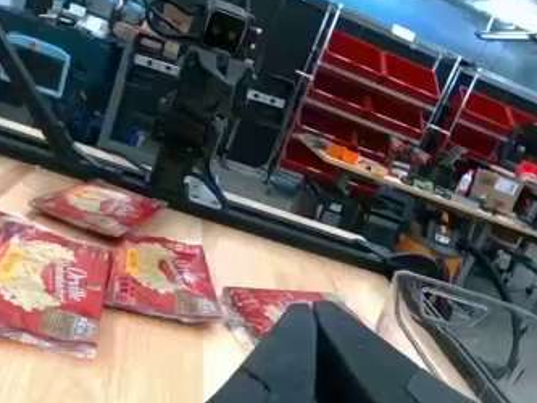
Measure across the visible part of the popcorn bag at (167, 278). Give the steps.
True span ≈ 9.9 cm
Edges: (113, 268), (213, 288)
Span in pixels = √((213 - 113)² + (288 - 268)²) = 102 px
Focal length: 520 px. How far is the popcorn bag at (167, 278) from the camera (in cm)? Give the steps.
Distance = focal length × true span / span in pixels = 520 × 9.9 / 102 = 50.5 cm
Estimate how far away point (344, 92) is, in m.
4.419
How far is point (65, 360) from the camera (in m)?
0.363
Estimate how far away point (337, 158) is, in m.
3.194
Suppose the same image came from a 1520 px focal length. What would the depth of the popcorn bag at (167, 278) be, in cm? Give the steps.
Distance = focal length × true span / span in pixels = 1520 × 9.9 / 102 = 147.5 cm
